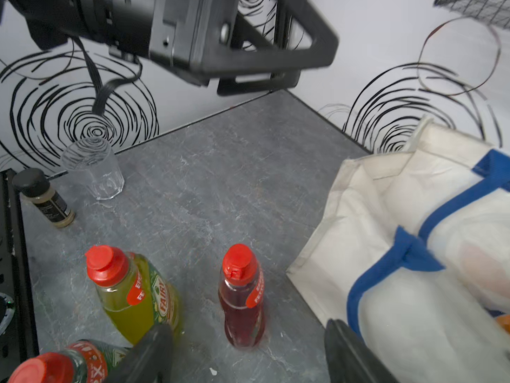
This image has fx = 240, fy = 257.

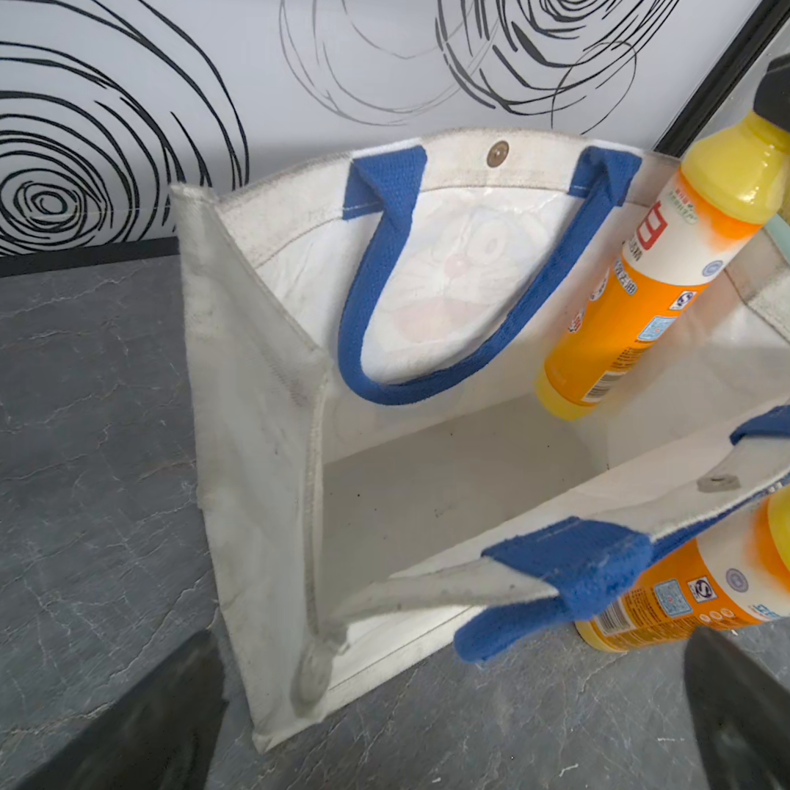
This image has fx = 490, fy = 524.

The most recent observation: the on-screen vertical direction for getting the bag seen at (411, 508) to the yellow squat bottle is up
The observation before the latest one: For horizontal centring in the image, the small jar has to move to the right.
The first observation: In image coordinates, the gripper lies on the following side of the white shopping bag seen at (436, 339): left.
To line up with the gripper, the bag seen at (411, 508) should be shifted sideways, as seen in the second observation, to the right.
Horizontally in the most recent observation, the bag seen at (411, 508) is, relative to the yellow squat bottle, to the left.
